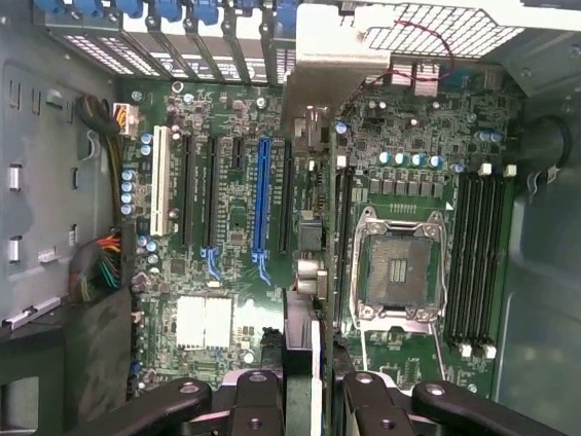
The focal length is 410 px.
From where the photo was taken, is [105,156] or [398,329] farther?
[398,329]

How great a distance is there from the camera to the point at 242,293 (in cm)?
33.6

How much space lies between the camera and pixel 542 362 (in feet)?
0.942

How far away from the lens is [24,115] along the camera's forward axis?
8.43 inches

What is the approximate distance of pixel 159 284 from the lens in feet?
1.098

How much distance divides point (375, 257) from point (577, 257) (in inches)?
5.38

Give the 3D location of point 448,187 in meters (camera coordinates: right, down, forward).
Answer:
(0.130, -0.025, 0.333)

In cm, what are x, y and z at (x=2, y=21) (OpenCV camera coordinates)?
(-14.0, -9.6, 19.3)

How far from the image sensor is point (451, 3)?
17.6 centimetres

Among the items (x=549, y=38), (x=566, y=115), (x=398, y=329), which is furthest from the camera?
(x=398, y=329)

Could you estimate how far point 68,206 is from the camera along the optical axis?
0.264 meters

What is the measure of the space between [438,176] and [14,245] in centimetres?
29.8

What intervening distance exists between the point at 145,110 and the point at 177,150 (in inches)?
1.62

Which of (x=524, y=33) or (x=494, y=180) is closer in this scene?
(x=524, y=33)

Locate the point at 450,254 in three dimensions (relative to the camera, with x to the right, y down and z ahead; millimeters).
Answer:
(133, 30, 337)

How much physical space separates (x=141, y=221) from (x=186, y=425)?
26.0 cm

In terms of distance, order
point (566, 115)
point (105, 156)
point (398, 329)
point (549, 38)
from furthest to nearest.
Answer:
point (398, 329), point (105, 156), point (566, 115), point (549, 38)

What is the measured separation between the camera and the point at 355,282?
337 mm

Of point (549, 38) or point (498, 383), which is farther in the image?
point (498, 383)

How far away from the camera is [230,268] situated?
0.335m

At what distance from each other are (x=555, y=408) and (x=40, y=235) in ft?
1.138

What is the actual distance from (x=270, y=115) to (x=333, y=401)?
25.2 centimetres

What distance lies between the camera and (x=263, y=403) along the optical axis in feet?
0.301
